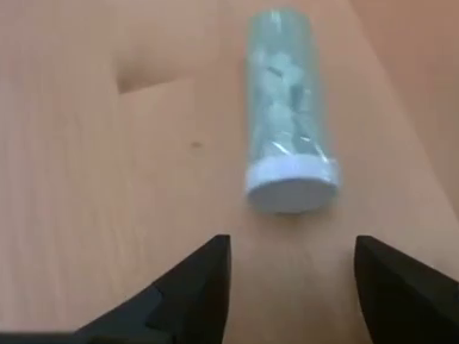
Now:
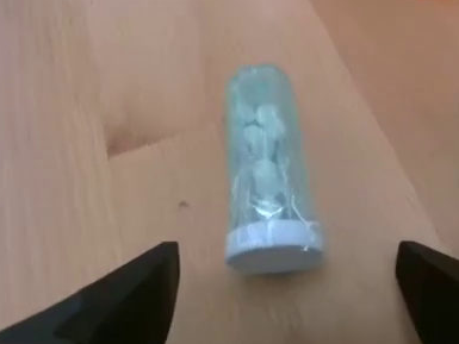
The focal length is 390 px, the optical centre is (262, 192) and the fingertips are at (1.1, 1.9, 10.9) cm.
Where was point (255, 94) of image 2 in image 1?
[275, 40]
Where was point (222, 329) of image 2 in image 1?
[235, 264]
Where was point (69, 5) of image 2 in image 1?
out of view
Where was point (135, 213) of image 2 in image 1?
[148, 151]
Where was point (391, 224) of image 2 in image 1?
[396, 167]
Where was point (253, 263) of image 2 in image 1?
[273, 196]
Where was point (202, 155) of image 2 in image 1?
[214, 99]
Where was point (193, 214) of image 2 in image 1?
[207, 154]
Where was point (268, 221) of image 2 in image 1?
[289, 155]
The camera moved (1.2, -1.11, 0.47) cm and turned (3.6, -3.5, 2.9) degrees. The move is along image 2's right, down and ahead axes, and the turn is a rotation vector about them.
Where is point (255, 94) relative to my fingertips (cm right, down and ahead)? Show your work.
Same point in image 1: (275, 40)
Lens distortion: small
With the camera's turn undone = (275, 40) rotated by (-3.6, 3.5, -2.9) degrees = (291, 66)
Shift in x = 291 - 255 = 36 px
Pixels from centre = 291 - 262 = 29 px
Depth = (focal length · move right - pixels from centre · move ahead) / shift = (390 · 1.2 - 29 · 0.47) / 36 = (468 - 13.63) / 36 = 454.37 / 36 = 12.6 cm
Right of the camera = (x - centre x) · depth / focal length = (255 - 262) · 12.6 / 390 = -0.2 cm
Down from the camera = (y - centre y) · depth / focal length = (94 - 192) · 12.6 / 390 = -3.2 cm
Offset = (right, down, depth) - fingertips = (-0.2, -3.2, 12.6) - (1.1, 1.9, 10.9) = (-1.3, -5.1, 1.7) cm
Between the fingers? no
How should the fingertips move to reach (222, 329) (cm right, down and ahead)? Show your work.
Same point in image 1: (235, 264)
Lens distortion: small
With the camera's turn undone = (235, 264) rotated by (-3.6, 3.5, -2.9) degrees = (263, 290)
Shift in x = 263 - 222 = 41 px
Pixels from centre = 263 - 262 = 1 px
Depth = (focal length · move right - pixels from centre · move ahead) / shift = (390 · 1.2 - 1 · 0.47) / 41 = (468 - 0.47) / 41 = 467.53 / 41 = 11.4 cm
Right of the camera = (x - centre x) · depth / focal length = (222 - 262) · 11.4 / 390 = -1.2 cm
Down from the camera = (y - centre y) · depth / focal length = (329 - 192) · 11.4 / 390 = 4.0 cm
Offset = (right, down, depth) - fingertips = (-1.2, 4.0, 11.4) - (1.1, 1.9, 10.9) = (-2.3, 2.1, 0.5) cm
Between the fingers? no
